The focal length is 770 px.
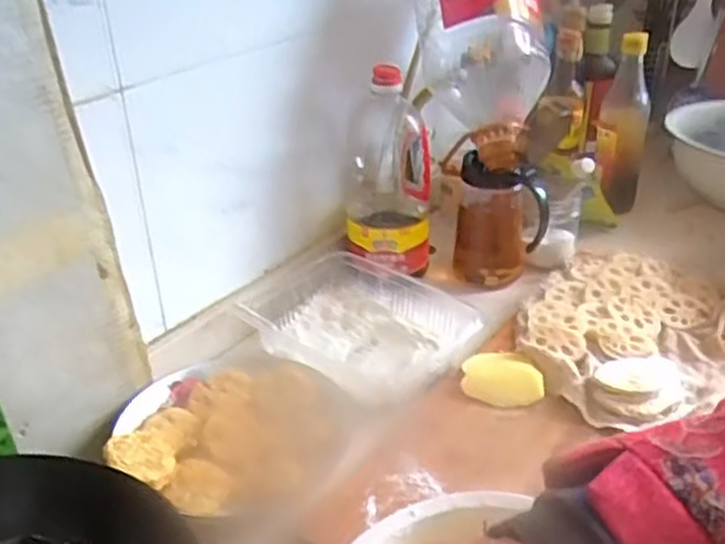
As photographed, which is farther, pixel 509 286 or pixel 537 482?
pixel 509 286

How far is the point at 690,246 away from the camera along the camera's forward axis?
1.04 meters

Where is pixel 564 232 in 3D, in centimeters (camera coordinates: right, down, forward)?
(25.0, -4.9, 95.0)

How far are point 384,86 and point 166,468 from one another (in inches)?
18.01

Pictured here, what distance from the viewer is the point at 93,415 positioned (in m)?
0.67

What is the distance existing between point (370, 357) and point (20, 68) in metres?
0.44

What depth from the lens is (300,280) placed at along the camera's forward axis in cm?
87.9

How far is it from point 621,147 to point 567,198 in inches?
7.85

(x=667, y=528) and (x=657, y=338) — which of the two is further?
(x=657, y=338)

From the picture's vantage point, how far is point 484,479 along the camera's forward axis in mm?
646

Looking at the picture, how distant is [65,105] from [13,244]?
0.11 m

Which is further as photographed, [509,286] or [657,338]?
[509,286]

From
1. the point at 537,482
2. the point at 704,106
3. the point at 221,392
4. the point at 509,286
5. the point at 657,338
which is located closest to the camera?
the point at 537,482

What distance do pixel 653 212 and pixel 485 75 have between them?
32.6 centimetres

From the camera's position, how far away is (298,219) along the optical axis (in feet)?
2.98

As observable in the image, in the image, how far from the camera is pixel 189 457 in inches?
25.09

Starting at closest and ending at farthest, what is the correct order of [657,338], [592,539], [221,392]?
[592,539] < [221,392] < [657,338]

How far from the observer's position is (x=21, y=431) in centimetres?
61.7

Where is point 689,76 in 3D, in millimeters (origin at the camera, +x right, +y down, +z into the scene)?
(514, -308, 1209)

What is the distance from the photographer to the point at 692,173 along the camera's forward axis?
1.05m

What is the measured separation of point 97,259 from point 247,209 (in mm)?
271

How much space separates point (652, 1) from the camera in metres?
1.22

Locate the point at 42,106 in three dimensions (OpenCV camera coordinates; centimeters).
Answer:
(-23.7, -12.2, 57.0)
